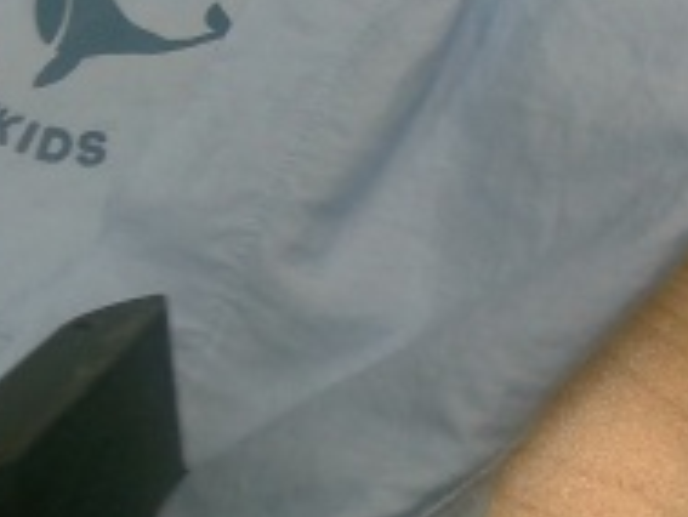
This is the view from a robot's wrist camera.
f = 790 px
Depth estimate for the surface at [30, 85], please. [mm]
approximately 179 mm
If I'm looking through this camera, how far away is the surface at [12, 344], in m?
approximately 0.137 m
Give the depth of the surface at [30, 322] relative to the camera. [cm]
approximately 14.0 cm
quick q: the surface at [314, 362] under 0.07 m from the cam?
nope
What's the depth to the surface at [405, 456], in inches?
approximately 3.8 in
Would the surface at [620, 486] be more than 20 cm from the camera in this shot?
nope
